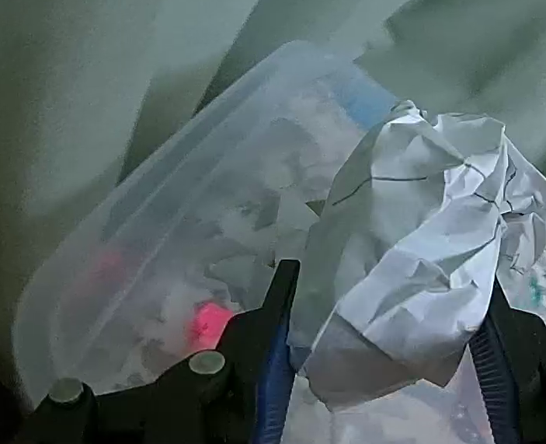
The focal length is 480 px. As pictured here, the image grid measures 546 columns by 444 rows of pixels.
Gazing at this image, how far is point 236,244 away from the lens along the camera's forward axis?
39.6 centimetres

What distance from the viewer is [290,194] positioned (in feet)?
1.501

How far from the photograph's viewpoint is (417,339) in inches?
3.40

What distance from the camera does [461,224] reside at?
8.8 cm

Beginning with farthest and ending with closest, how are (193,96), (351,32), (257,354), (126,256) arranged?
(351,32) > (193,96) > (126,256) > (257,354)

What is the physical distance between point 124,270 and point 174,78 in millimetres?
203

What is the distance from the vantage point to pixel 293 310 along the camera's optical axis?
0.313 feet

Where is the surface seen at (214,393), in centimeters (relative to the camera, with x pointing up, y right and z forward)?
(-2.8, -1.0, 7.4)

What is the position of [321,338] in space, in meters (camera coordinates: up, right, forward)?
(-0.023, 0.009, 0.090)

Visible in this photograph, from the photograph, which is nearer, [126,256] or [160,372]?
[126,256]

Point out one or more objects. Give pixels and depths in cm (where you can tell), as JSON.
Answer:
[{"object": "paper ball", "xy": [428, 230], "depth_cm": 8.7}, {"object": "clear box", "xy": [133, 215]}]

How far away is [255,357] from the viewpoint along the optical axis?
81 millimetres

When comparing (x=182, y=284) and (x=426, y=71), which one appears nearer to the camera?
(x=182, y=284)

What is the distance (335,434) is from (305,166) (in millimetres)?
273

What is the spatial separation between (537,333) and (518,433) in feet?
0.081

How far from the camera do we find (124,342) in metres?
0.301

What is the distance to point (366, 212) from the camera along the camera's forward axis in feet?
0.298

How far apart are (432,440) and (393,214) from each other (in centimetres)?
32.8
